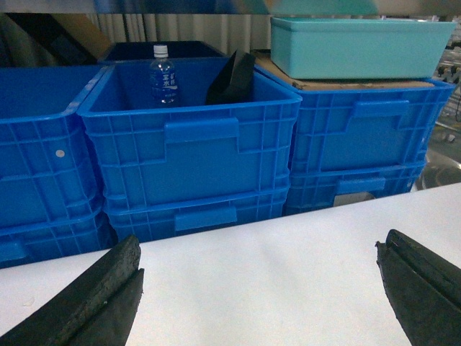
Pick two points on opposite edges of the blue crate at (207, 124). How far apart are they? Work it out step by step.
True size ≈ 29.1 cm
Endpoints: (93, 141), (297, 112)
Size in pixels = √((297 - 93)² + (141 - 112)²) = 206 px
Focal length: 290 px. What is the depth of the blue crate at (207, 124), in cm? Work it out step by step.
Distance = focal length · true size / size in pixels = 290 · 29.1 / 206 = 41.0 cm
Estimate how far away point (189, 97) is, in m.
0.778
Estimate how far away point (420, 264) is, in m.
0.083
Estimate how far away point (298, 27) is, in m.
0.509
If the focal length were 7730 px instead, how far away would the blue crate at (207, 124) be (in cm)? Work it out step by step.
Distance = focal length · true size / size in pixels = 7730 · 29.1 / 206 = 1092.0 cm
